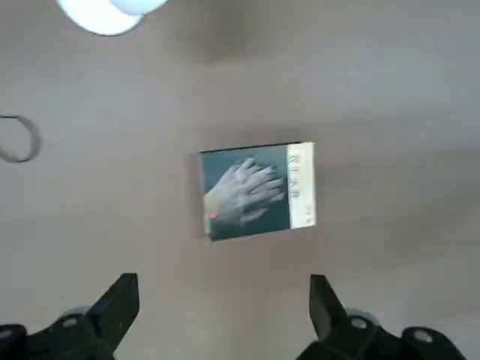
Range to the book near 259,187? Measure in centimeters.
About 53.6 cm from the camera.
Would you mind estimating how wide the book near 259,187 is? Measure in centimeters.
Close to 21.3 cm.
